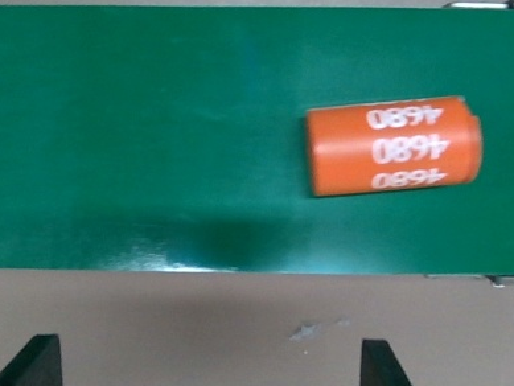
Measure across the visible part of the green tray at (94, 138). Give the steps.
Physical span: about 14.5 cm
Opposite edges: (231, 270), (234, 9)
Span in pixels = sqrt((234 - 231)^2 + (270 - 9)^2) = 261 px
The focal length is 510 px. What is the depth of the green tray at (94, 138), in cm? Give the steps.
Depth = focal length * physical span / span in pixels = 510 * 14.5 / 261 = 28.3 cm
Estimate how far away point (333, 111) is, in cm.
27.2
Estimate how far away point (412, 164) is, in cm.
26.3
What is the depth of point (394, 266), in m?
0.290
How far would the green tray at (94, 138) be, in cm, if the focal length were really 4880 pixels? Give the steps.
Depth = focal length * physical span / span in pixels = 4880 * 14.5 / 261 = 271.1 cm
